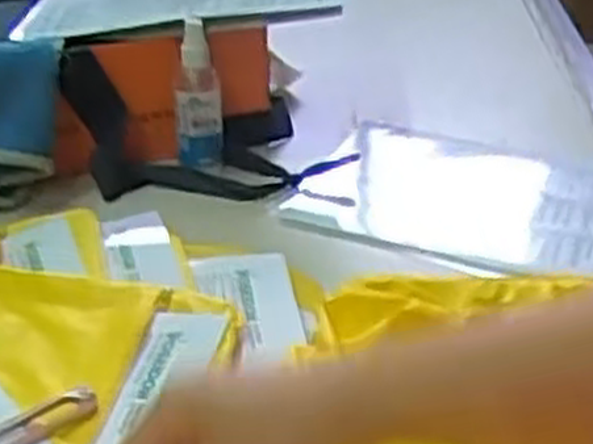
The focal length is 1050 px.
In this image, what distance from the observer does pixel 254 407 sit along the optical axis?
1.416 ft

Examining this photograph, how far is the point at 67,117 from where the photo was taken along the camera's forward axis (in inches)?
33.56

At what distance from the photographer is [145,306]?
0.664m

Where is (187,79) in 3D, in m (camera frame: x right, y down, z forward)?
(-0.088, -0.115, 0.847)

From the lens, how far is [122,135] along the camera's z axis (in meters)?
0.880

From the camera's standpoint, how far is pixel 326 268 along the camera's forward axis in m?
0.847

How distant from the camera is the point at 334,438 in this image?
432 mm

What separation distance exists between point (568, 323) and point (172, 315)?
297mm

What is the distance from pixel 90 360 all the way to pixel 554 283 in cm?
31.2

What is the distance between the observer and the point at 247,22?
0.863 metres

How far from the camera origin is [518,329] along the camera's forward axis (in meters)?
0.428

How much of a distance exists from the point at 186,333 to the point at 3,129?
26.5 cm

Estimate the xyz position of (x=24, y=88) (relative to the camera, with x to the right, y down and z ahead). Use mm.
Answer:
(-210, -103, 805)

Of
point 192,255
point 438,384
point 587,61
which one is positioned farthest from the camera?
point 587,61

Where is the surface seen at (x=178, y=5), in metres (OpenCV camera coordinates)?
(-0.097, -0.177, 0.861)

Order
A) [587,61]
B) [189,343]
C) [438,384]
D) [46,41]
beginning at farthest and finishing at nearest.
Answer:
[587,61] → [46,41] → [189,343] → [438,384]

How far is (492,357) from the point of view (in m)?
0.426

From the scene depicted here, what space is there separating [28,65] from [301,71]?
0.336m

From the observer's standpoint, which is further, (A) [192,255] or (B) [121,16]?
(B) [121,16]

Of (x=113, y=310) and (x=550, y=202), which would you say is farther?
(x=550, y=202)

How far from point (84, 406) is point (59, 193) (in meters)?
0.311

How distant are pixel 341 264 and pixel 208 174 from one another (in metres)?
0.141

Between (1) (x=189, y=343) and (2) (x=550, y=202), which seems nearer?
(1) (x=189, y=343)
